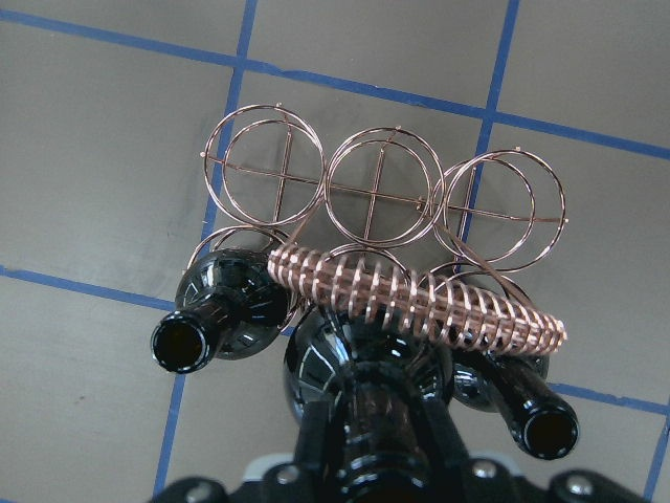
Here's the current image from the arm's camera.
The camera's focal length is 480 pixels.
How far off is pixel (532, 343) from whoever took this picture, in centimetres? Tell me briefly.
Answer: 14.8 cm, roughly.
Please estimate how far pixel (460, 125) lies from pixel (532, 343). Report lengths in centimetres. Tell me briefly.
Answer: Looks like 34.0 cm.
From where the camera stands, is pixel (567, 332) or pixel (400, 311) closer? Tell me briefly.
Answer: pixel (400, 311)
